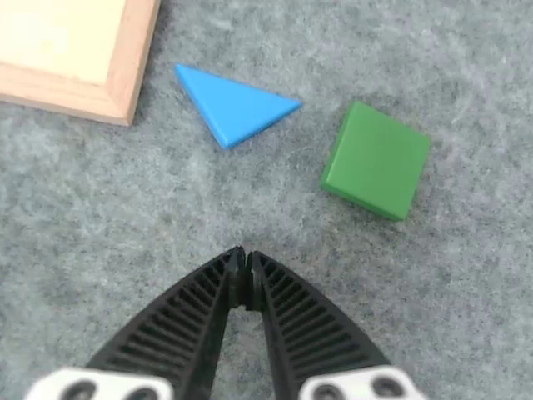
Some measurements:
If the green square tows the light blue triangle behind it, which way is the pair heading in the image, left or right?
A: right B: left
A

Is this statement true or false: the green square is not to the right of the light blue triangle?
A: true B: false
B

